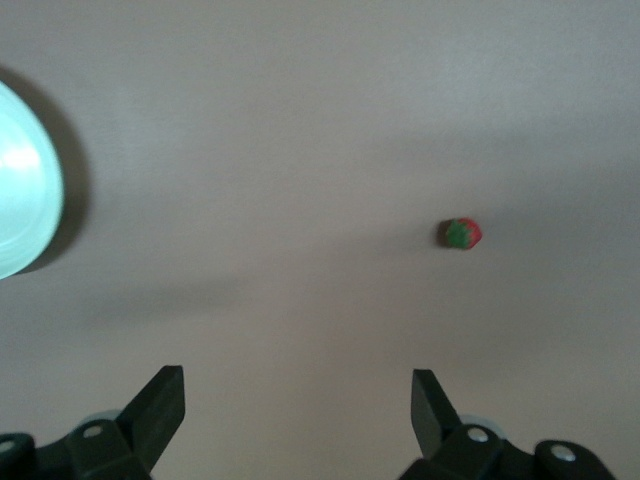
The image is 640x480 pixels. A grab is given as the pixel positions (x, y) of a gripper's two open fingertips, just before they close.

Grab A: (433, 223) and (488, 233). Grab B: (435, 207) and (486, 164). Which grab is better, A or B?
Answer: A

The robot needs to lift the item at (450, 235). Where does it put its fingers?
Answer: [[445, 252], [471, 209]]

